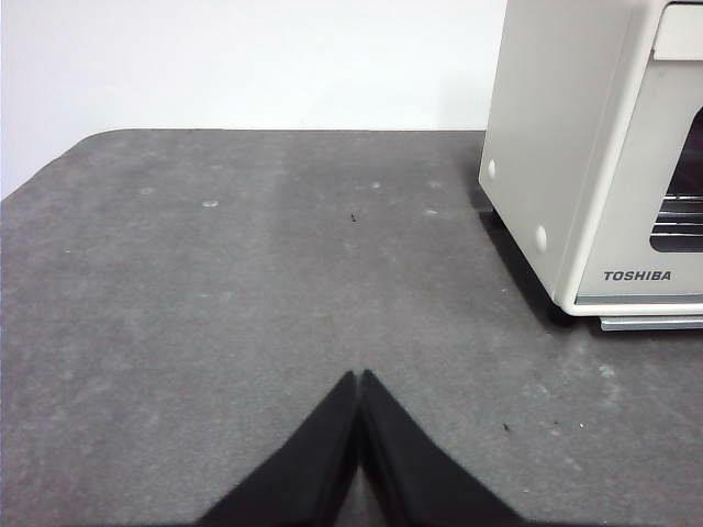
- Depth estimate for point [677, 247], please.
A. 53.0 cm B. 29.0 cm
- B
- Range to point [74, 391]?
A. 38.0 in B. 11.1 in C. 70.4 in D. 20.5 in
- B
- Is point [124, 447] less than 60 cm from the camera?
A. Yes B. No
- A
